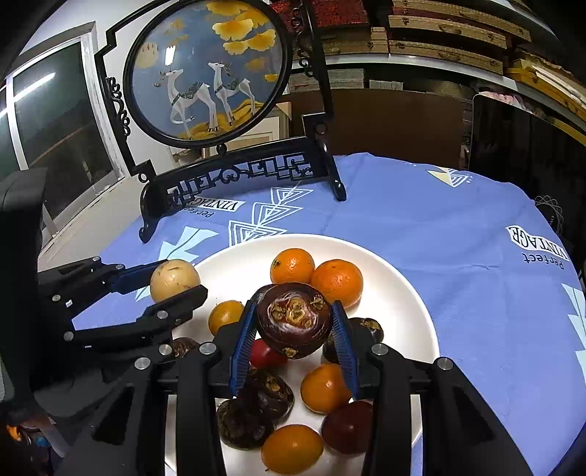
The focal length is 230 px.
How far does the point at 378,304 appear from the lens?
0.612 ft

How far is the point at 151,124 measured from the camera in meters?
0.299

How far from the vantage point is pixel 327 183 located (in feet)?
1.328

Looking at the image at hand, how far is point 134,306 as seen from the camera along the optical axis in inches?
9.70

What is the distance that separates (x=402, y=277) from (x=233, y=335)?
149 mm

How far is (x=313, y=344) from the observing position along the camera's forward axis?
102mm

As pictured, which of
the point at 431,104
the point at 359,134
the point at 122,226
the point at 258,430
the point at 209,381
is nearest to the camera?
the point at 209,381

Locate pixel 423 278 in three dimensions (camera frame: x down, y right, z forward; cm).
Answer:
(3.1, 13.6, 20.9)

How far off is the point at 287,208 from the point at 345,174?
0.147 metres

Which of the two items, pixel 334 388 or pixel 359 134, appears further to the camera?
pixel 359 134

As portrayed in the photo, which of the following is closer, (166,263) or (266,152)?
(166,263)

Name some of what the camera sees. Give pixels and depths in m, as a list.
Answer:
- dark brown mangosteen [295,320]: 0.104 m

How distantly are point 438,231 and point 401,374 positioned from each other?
0.257 meters

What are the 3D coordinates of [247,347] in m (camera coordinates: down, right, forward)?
(0.043, -0.021, 0.092)

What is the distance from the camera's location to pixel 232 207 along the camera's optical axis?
391 millimetres

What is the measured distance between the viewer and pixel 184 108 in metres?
0.295

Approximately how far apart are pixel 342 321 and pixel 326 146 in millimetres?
323

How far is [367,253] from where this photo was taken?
0.673 ft
